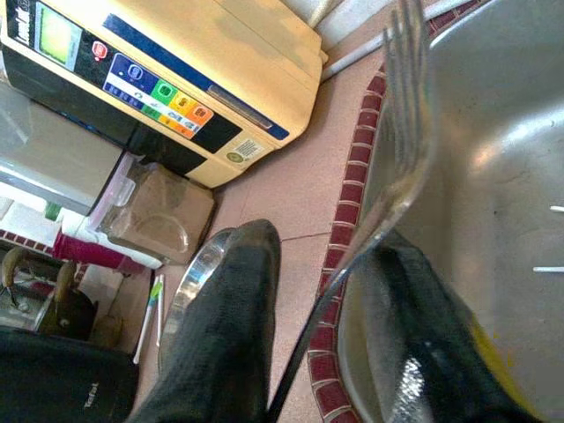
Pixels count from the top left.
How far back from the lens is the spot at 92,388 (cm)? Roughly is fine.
That's 43 cm.
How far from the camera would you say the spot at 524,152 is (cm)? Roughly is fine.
It's about 34 cm away.
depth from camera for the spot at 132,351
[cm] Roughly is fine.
It's roughly 52 cm from the lens.
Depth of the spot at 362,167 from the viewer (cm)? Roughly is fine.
30 cm from the camera.
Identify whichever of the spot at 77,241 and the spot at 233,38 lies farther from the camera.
The spot at 77,241, I'd say.
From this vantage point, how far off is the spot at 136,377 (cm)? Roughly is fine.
I'd estimate 46 cm.
